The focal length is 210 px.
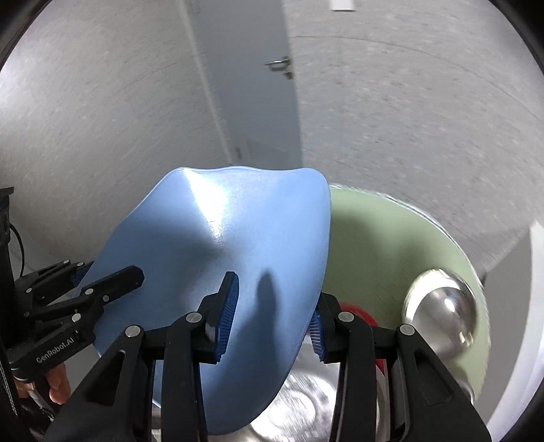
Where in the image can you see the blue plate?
[237,238]

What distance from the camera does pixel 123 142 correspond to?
116.8 centimetres

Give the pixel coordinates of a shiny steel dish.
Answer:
(306, 405)

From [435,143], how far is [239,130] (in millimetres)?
1334

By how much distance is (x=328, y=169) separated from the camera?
1.025 m

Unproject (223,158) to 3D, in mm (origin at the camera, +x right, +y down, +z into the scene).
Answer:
(-413, -629, 1867)

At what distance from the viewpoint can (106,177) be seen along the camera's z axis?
119.6 cm

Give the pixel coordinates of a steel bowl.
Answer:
(442, 309)

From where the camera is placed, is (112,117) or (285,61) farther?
(112,117)

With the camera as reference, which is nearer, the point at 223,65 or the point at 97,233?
the point at 223,65

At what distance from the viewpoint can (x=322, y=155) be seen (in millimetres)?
993

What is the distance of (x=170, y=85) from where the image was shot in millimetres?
1163

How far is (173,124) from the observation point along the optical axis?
1369 mm

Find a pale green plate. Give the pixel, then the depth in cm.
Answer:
[384,244], 29.6 cm

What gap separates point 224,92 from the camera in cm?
127.6

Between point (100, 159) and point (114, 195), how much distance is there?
321 mm

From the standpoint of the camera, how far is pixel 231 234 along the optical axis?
6.86 inches

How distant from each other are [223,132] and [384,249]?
1.697 metres

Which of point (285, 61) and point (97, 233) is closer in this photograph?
point (285, 61)

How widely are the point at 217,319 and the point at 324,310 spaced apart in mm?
45

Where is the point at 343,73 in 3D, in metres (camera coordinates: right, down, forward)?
(0.286, -0.576, 0.599)
